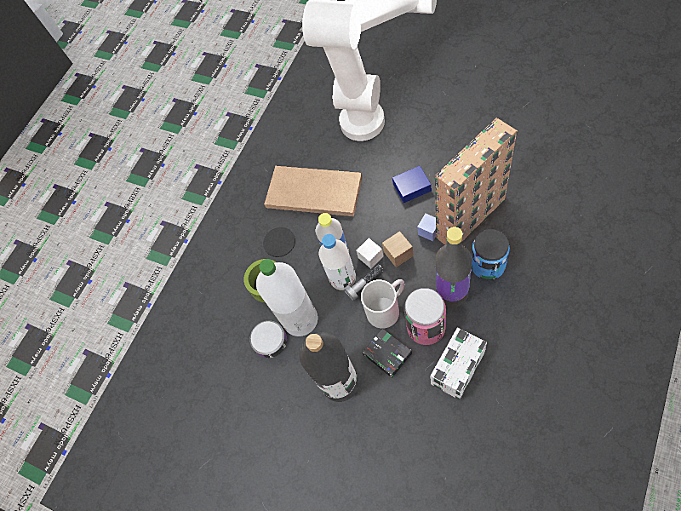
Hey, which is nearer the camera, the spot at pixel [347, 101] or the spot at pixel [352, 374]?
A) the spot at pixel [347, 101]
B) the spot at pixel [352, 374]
B)
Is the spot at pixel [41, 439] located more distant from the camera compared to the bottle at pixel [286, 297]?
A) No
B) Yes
B)
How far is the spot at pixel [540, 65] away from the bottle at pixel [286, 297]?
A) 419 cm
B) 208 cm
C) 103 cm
C)
